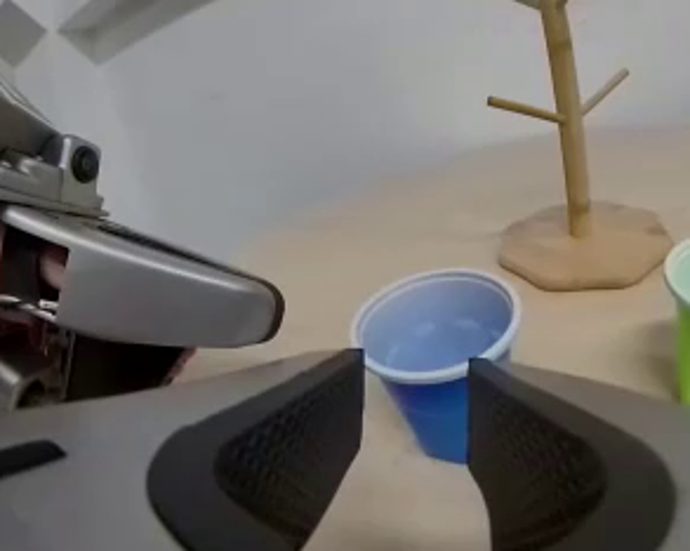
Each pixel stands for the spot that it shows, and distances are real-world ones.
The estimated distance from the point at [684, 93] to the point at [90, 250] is 104.9 centimetres.
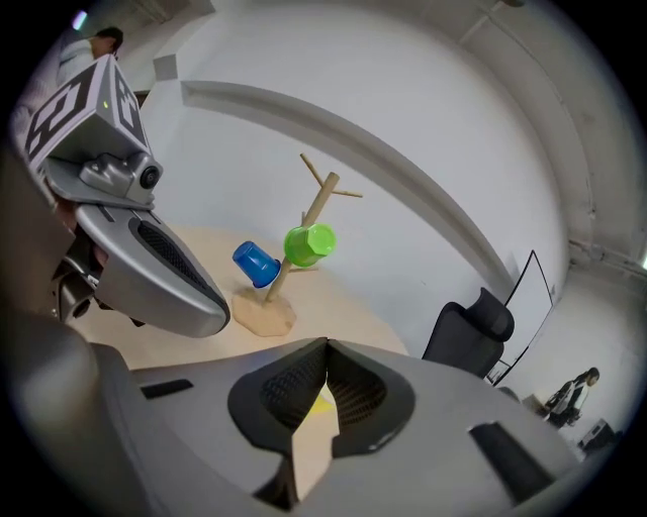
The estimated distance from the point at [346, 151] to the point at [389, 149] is 24.1 centimetres.
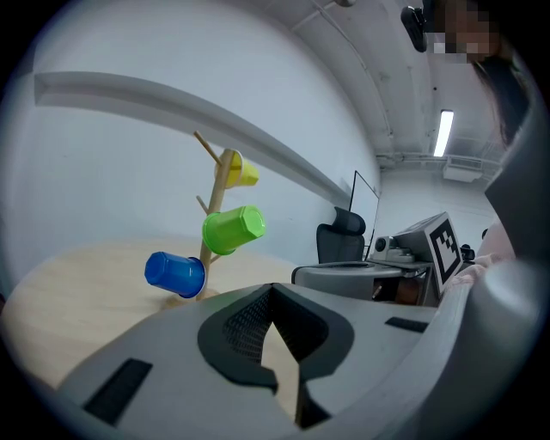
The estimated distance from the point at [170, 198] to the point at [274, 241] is 83.5 centimetres.
